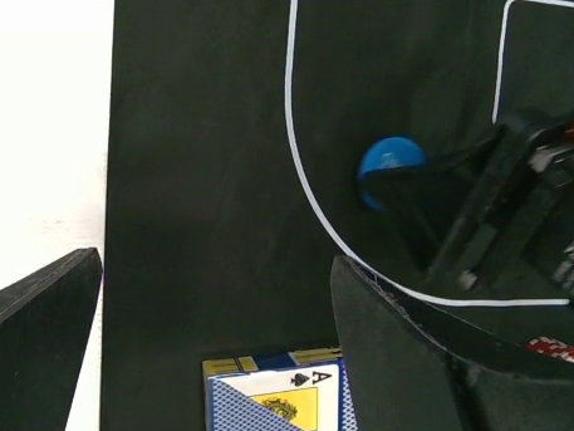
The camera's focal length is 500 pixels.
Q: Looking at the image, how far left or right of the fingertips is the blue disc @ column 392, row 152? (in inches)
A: 4 in right.
